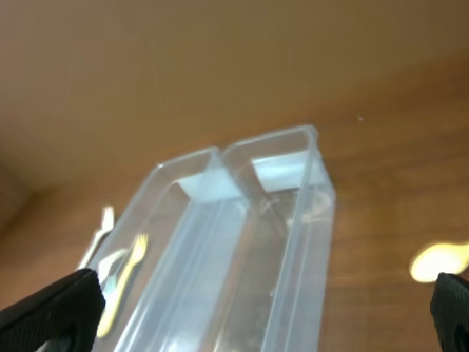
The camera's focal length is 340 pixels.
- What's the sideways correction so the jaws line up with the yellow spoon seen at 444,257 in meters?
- right by 0.159 m
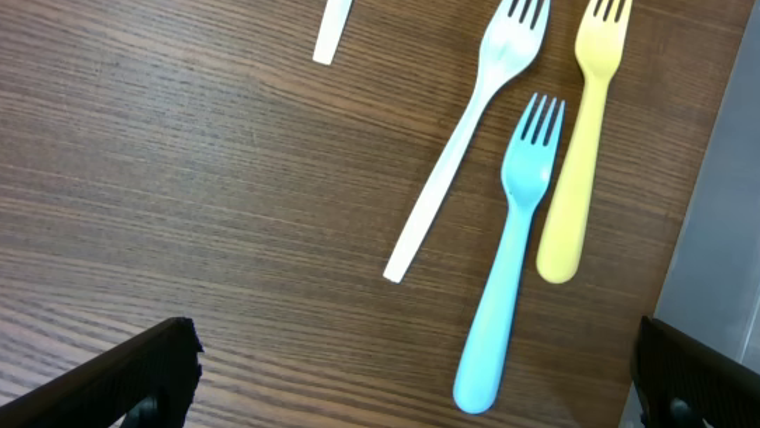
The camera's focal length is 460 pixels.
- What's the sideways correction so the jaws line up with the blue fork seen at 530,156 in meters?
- right by 0.058 m
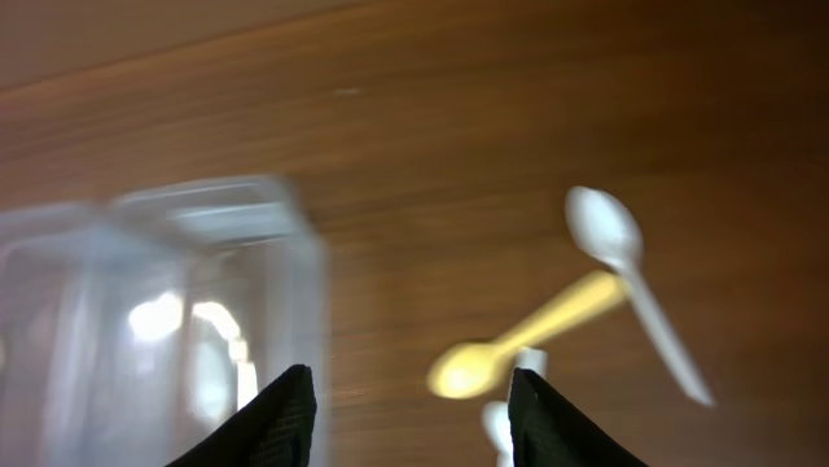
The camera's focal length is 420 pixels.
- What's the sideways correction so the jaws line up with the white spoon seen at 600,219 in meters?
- right by 0.144 m
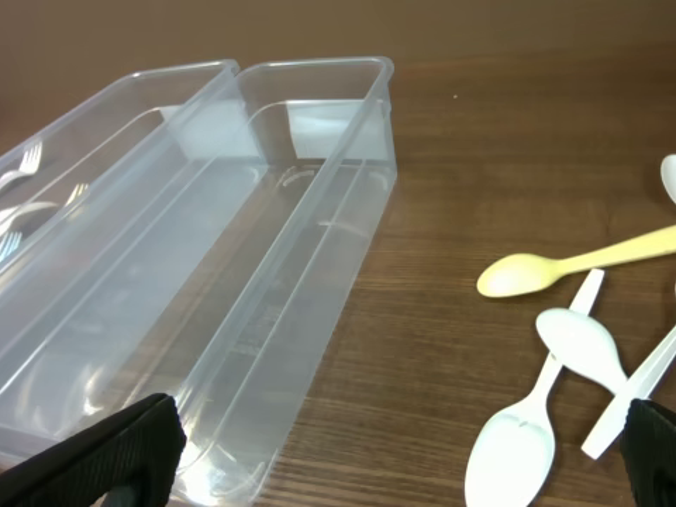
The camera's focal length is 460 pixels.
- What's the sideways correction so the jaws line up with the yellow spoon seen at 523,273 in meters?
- right by 0.076 m
